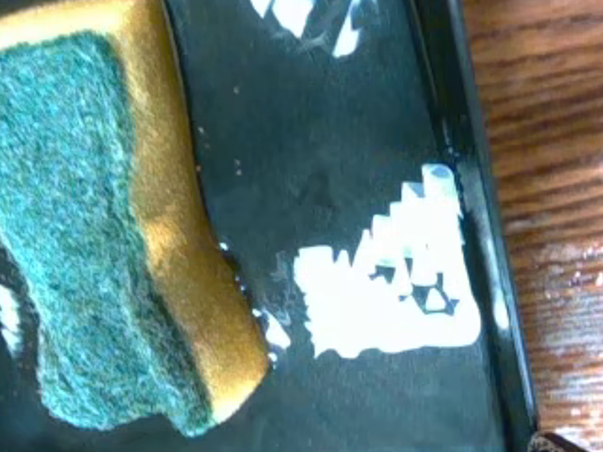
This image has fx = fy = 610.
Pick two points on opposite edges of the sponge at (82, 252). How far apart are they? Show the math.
Real size ≈ 9.0 cm
Opposite edges: (12, 16), (131, 418)
Apparent size = √((131 - 12)² + (418 - 16)²) = 419 px
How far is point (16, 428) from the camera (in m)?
0.20
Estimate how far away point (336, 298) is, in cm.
14.4
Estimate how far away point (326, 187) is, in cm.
13.0
